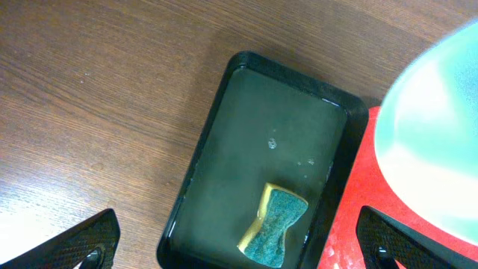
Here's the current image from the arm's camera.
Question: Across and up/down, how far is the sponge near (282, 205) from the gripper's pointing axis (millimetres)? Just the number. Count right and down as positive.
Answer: (53, 137)

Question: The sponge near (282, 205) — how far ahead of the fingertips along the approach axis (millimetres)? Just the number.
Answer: 159

